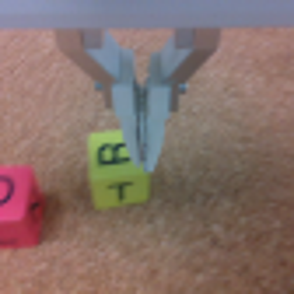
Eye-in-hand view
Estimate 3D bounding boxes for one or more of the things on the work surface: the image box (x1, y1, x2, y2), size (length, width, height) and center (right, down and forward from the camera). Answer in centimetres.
1. yellow-green letter cube: [88, 130, 150, 210], [3.5, 3.5, 3.7], [-2.0, 1.6, 23.2] cm

